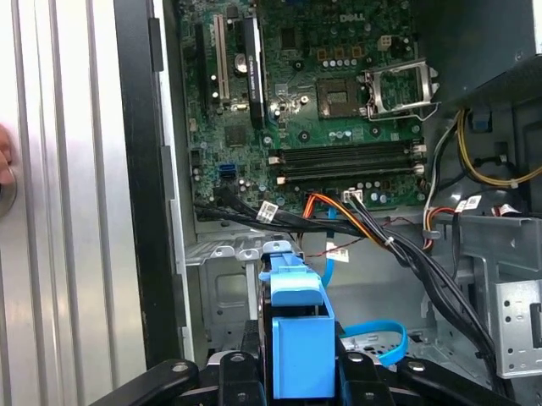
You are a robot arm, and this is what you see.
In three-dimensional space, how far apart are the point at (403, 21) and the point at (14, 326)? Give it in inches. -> 21.3in
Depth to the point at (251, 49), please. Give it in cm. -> 28.3cm
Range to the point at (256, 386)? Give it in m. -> 0.093m
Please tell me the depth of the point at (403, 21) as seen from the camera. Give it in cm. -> 35.5cm
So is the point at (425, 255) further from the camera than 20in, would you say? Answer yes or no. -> no
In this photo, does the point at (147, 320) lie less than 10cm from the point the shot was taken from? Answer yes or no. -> no
